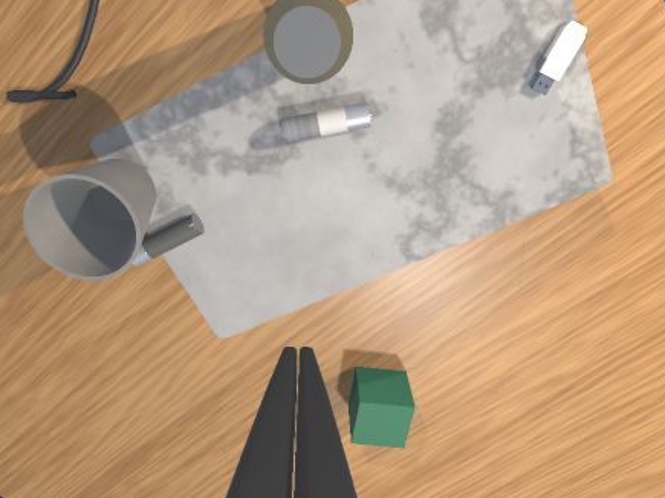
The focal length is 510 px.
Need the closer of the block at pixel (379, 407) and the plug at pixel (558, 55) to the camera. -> plug
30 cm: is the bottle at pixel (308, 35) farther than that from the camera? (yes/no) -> no
